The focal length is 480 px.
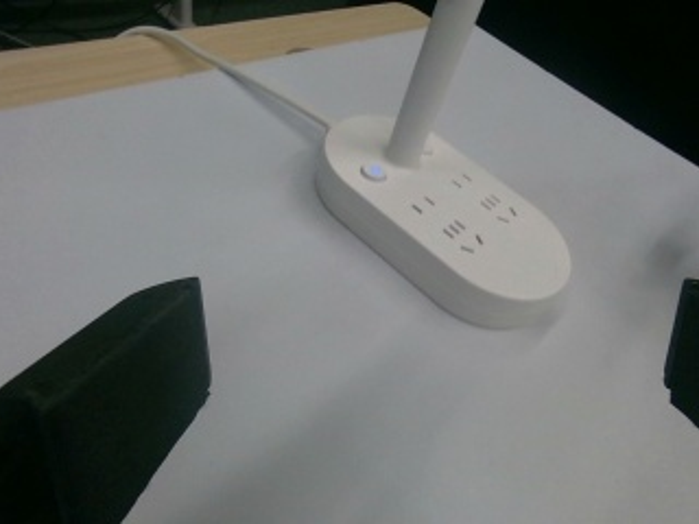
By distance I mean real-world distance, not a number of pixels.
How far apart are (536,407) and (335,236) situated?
150 millimetres

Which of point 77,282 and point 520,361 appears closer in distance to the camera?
point 77,282

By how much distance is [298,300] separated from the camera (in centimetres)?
25.5

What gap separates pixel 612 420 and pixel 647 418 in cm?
2.5

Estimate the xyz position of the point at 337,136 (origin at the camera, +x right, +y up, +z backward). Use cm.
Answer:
(-0.7, 8.1, -30.7)

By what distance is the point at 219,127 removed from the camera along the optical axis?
0.34 m

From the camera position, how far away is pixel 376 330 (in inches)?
9.96

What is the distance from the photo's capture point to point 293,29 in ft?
1.67

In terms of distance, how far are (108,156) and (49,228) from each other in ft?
0.20

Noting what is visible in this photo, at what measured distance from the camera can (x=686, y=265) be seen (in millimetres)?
357

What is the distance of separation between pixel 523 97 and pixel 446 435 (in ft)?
1.27

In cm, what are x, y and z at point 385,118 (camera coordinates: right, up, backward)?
(2.6, 10.1, -33.5)

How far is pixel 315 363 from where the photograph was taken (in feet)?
0.77

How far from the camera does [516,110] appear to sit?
45.8 centimetres

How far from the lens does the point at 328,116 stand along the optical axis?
37.5 centimetres

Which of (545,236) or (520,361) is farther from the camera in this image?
(545,236)

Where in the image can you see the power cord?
(261, 86)
